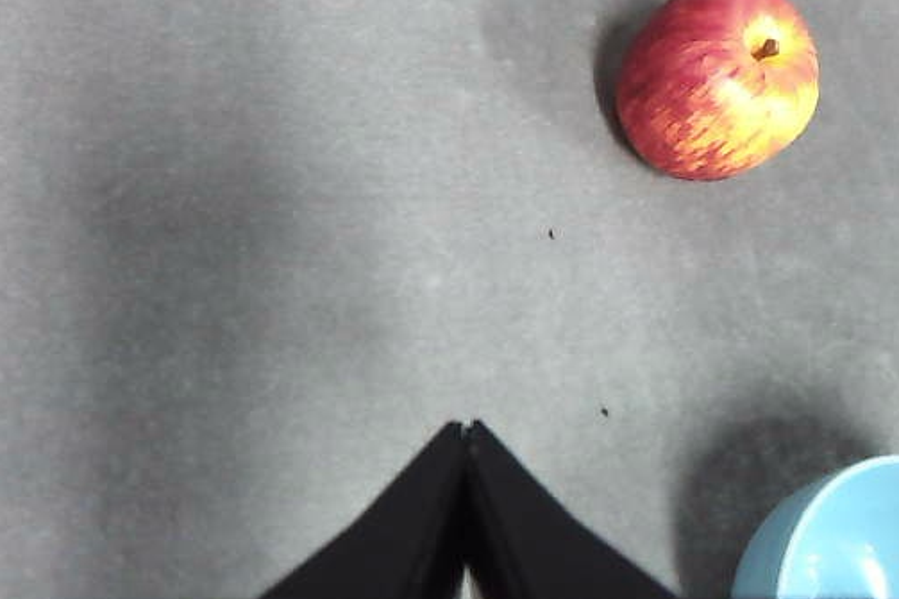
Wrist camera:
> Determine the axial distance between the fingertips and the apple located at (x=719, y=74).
Approx. 19.5 cm.
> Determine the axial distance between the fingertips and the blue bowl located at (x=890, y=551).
Approx. 15.5 cm.
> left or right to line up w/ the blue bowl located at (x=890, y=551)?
Looks like right.
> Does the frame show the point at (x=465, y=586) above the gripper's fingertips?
No.
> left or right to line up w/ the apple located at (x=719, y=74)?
It's right for the apple located at (x=719, y=74).
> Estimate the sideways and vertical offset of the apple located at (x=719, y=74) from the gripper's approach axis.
Move the gripper 9.1 cm right and 3.9 cm up.
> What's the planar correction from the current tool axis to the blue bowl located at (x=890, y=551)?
You'd move 16.4 cm right and 13.7 cm down.
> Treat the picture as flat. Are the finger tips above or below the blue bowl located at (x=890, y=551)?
In the picture, the finger tips are above the blue bowl located at (x=890, y=551).
